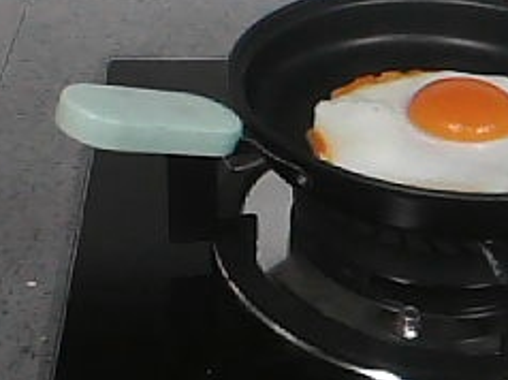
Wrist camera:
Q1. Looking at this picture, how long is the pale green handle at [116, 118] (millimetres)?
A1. Approx. 62 mm

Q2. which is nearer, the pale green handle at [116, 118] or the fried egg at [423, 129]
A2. The pale green handle

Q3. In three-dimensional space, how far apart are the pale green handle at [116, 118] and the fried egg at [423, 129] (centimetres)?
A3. Approx. 13.2 cm

